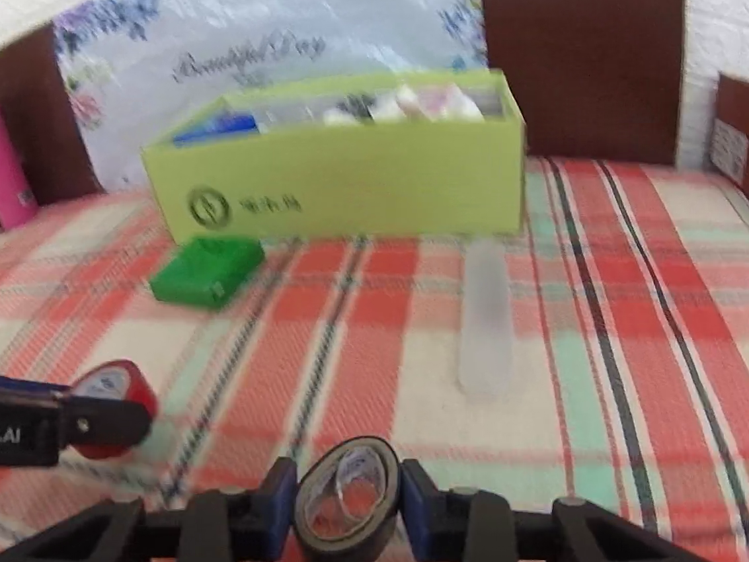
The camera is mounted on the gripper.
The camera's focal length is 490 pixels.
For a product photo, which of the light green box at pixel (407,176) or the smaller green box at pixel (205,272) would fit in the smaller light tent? the smaller green box
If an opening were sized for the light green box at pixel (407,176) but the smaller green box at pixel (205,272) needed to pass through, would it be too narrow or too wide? too wide
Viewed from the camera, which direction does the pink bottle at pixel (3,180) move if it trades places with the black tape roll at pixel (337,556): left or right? right
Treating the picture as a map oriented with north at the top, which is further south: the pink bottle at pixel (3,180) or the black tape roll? the black tape roll
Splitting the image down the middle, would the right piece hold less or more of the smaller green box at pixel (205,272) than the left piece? less
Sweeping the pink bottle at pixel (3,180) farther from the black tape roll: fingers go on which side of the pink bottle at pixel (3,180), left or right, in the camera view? right
